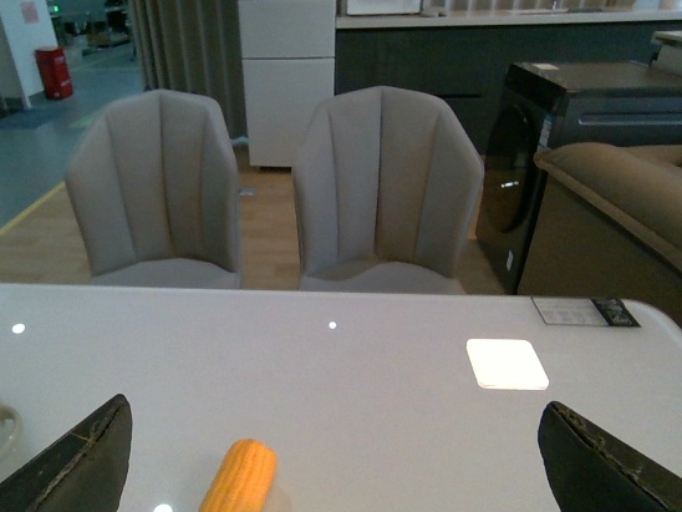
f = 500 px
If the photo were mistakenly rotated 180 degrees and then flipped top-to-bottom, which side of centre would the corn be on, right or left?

right

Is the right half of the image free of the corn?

yes

